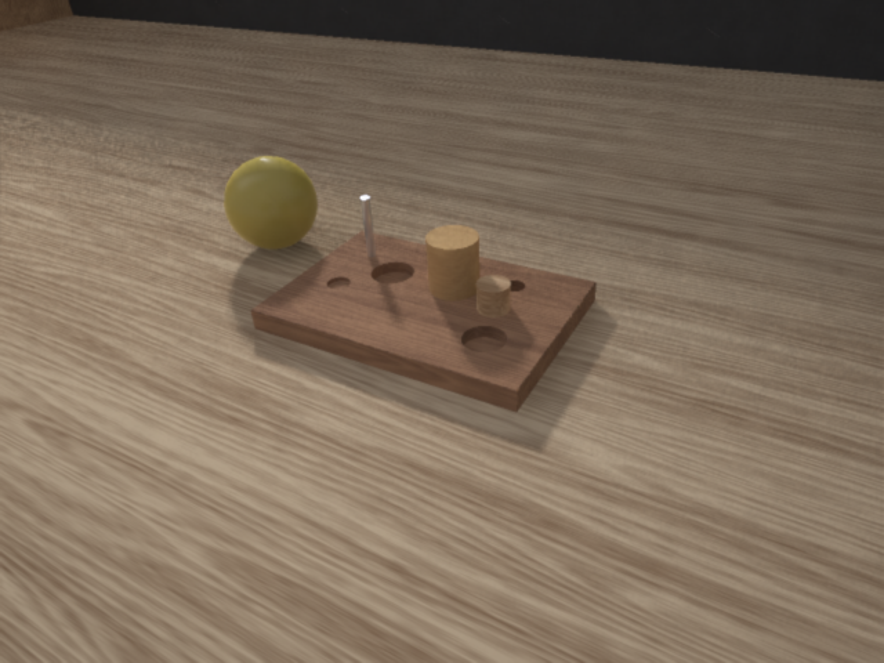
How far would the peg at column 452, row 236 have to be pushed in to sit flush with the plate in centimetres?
3.5
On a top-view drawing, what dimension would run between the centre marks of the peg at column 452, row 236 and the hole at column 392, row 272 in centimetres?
4.6
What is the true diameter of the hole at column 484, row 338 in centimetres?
2.6
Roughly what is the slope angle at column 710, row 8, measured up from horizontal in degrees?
90
